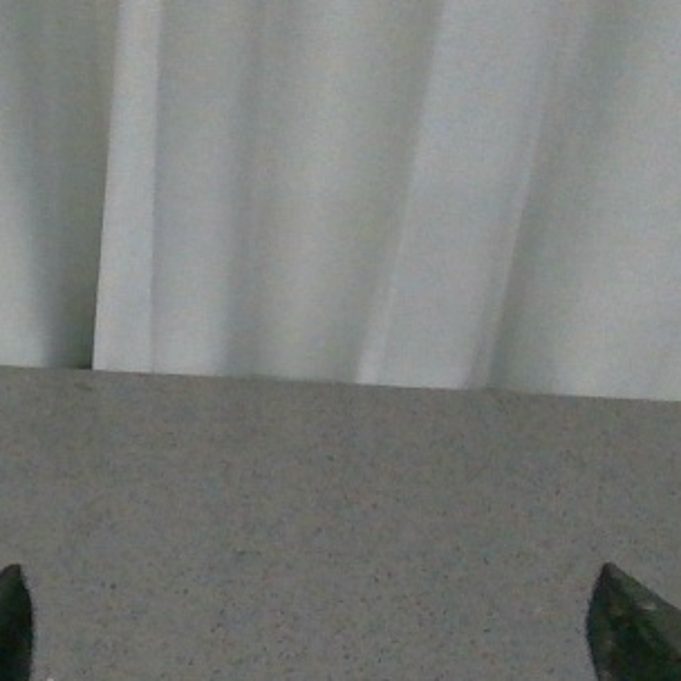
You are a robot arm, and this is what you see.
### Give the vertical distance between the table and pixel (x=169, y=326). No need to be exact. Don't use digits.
four centimetres

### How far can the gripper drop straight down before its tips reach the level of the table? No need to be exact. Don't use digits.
twenty-seven centimetres

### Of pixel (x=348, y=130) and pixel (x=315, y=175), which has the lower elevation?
pixel (x=315, y=175)

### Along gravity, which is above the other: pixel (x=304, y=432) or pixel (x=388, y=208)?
pixel (x=388, y=208)

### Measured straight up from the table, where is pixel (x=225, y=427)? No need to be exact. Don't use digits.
zero centimetres

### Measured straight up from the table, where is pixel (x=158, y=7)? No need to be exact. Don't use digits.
twenty-seven centimetres

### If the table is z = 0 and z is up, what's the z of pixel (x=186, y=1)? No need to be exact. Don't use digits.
twenty-eight centimetres

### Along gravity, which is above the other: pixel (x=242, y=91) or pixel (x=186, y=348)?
pixel (x=242, y=91)

